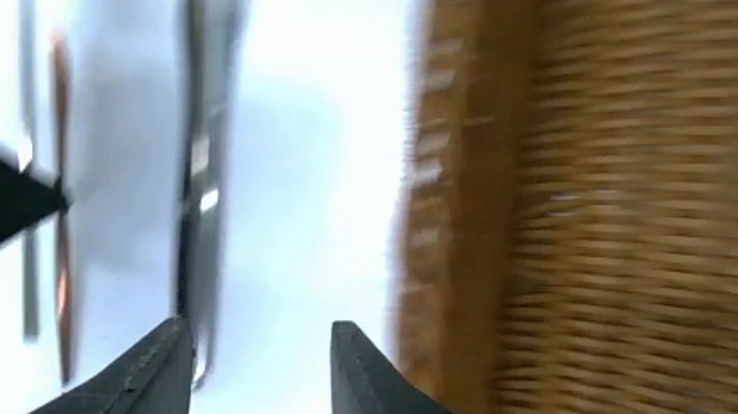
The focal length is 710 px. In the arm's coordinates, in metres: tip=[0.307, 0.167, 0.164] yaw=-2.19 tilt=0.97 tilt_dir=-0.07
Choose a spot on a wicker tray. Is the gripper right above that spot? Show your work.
Wicker tray: at (623, 258)
Going straight down, the gripper lands at: (463, 278)
Error right in the image ≈ 0.039 m
Error up in the image ≈ 0.006 m
Image right, in the arm's axes = (cos(yaw), sin(yaw)) = (cos(-2.19), sin(-2.19)) = (-0.580, -0.814)
Image up, in the arm's axes = (-sin(yaw), cos(yaw)) = (0.814, -0.580)
Move = error right * image right + error up * image up = 0.039 * (-0.580, -0.814) + 0.006 * (0.814, -0.580) = (-0.018, -0.035) m
Goal = tip + move = (0.307, 0.167) + (-0.018, -0.035) = (0.289, 0.132) m
Length of the move = sqrt((-0.018)^2 + (-0.035)^2) = 0.039 m
Lined up (within 0.02 m)? 0.039 >= 0.02, so no
